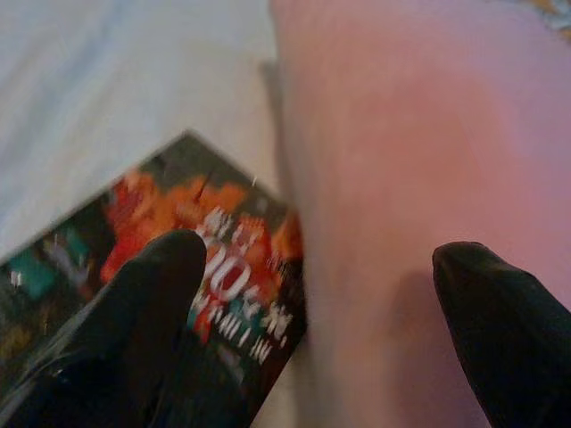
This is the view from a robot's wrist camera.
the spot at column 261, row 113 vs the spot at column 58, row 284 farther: the spot at column 261, row 113
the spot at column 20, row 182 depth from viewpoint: 203 millimeters
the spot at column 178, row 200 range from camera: 225 millimeters
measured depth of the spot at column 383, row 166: 138 millimeters
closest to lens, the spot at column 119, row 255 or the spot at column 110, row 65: the spot at column 119, row 255
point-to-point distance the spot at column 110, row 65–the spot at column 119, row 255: 160 millimeters
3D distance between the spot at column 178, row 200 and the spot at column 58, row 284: 78 millimeters
